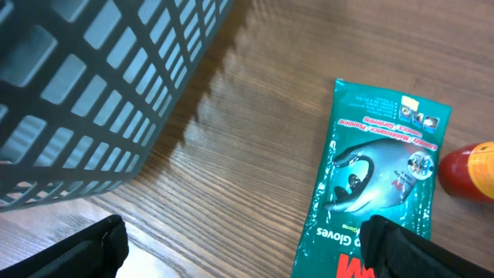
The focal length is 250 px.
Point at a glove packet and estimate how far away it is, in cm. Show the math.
Position in the image: (376, 174)
Endpoints: (316, 177), (431, 203)
Apparent size = √((431 - 316)² + (203 - 177)²) = 118 px
Real size ≈ 12.7 cm
Depth = focal length × real size / apparent size = 250 × 12.7 / 118 = 26.9 cm
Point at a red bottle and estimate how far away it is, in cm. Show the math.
Position in the image: (465, 176)
Endpoints: (466, 146), (466, 198)
Apparent size = 198 - 146 = 52 px
Real size ≈ 5.6 cm
Depth = focal length × real size / apparent size = 250 × 5.6 / 52 = 26.9 cm
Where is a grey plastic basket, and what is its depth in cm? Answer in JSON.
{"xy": [100, 57], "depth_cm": 14.4}
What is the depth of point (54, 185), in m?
0.162
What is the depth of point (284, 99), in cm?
32.5
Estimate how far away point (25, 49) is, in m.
0.103
